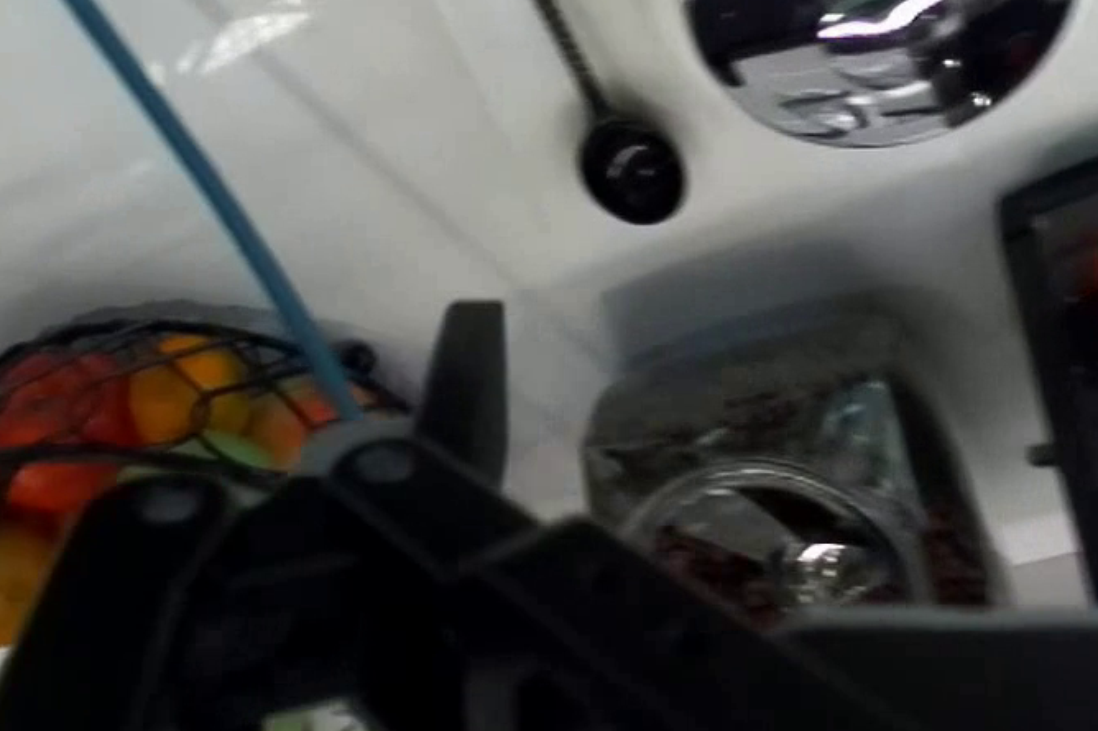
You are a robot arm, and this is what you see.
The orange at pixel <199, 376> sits 50.8 cm from the camera.
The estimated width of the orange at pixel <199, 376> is 4.7 cm.
